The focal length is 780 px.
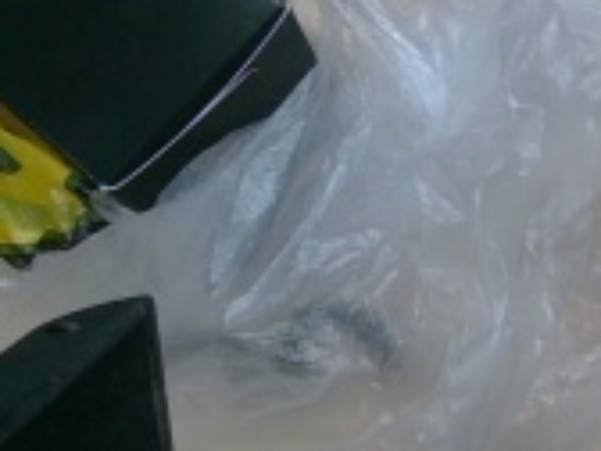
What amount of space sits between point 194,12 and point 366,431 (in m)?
0.10

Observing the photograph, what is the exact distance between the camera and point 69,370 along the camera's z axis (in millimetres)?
78

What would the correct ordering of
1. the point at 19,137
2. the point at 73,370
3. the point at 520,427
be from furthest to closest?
1. the point at 19,137
2. the point at 520,427
3. the point at 73,370

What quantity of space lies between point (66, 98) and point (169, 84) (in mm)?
23

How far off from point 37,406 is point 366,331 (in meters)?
0.10

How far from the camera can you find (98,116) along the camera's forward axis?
0.556 ft

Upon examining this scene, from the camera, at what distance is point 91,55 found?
0.579ft

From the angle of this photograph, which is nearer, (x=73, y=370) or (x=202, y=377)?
(x=73, y=370)

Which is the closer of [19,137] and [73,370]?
[73,370]

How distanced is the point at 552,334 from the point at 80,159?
0.334ft

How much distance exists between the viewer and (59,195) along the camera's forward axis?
0.579 ft

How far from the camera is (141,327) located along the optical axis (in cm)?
9.0

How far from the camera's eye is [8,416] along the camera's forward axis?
7.0cm

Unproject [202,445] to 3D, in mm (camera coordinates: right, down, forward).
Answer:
(-21, 48, 175)

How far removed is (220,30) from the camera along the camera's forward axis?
0.550 feet

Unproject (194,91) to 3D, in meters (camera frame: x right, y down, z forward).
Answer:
(-0.020, -0.026, 0.164)

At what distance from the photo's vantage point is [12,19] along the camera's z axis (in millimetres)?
188

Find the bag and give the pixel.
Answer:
(470,205)
